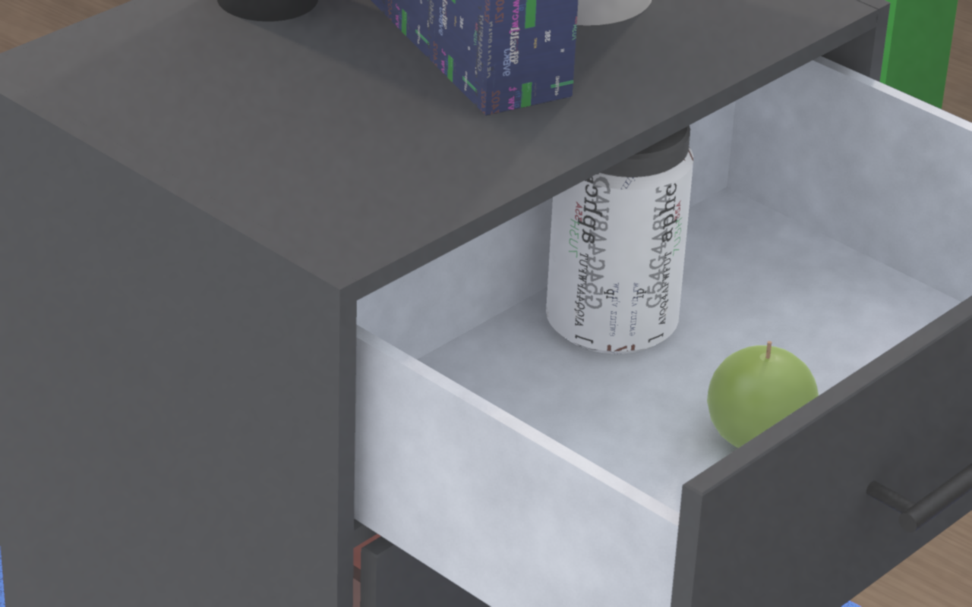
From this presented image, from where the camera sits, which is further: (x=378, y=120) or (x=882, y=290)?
(x=882, y=290)

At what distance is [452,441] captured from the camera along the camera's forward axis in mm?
1348

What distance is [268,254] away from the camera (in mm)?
1362

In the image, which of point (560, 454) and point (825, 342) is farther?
point (825, 342)

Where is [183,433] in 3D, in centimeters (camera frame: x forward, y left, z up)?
(148.5, 16.7, -7.2)

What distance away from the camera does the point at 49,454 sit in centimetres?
159.9

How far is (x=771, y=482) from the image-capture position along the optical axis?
127.2cm

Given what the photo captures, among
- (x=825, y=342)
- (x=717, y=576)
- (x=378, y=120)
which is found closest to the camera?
(x=717, y=576)

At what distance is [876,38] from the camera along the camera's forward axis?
5.310 feet

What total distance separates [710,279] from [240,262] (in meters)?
0.367

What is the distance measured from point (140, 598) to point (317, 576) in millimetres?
184

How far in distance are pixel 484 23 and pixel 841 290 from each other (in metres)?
0.316

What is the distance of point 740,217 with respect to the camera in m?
1.700

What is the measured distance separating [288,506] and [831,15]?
17.61 inches

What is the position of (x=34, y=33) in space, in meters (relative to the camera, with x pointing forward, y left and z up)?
(4.355, 0.730, 0.437)

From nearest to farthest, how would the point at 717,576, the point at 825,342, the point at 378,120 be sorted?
1. the point at 717,576
2. the point at 378,120
3. the point at 825,342

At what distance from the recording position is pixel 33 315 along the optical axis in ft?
5.083

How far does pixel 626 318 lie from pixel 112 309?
29.3cm

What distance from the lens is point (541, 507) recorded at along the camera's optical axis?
1.318m

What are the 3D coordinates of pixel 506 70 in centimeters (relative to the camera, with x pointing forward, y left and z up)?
(147.1, -1.1, 12.8)

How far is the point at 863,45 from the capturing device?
1.625 m

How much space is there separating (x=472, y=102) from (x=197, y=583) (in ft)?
1.039
